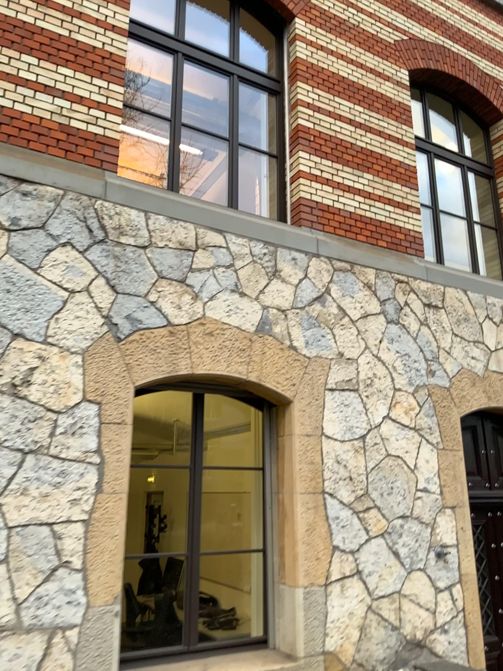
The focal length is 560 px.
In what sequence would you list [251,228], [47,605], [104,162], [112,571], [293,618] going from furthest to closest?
[251,228] > [104,162] > [293,618] > [112,571] > [47,605]

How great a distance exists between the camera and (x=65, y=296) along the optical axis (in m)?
3.73

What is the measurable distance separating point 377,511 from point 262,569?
1070mm

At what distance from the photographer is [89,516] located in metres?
3.46

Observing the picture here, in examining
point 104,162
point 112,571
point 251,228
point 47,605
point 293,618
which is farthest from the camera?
point 251,228

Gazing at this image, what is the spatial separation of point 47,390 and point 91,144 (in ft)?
6.40

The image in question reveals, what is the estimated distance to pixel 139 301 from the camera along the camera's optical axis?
4.02 metres

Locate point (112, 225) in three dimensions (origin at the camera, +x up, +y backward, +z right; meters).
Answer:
(0.74, -4.01, -1.00)

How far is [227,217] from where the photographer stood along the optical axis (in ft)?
15.2

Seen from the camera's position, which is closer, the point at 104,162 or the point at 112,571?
the point at 112,571

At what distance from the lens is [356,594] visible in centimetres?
427

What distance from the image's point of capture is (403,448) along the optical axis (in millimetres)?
4879

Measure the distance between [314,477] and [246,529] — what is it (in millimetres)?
1021

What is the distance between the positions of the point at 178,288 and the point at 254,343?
74 centimetres

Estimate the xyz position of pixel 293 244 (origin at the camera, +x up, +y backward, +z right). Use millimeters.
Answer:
(738, -4848, 375)

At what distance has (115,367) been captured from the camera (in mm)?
3783

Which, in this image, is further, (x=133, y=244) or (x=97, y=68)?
(x=97, y=68)

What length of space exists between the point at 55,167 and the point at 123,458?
2.11 metres

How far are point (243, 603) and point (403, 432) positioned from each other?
2.00 metres

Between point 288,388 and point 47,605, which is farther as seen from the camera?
point 288,388

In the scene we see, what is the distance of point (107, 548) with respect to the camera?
3.45 metres

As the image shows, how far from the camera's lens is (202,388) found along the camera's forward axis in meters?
4.25

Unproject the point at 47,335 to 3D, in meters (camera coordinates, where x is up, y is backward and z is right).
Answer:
(-0.05, -3.60, -1.32)
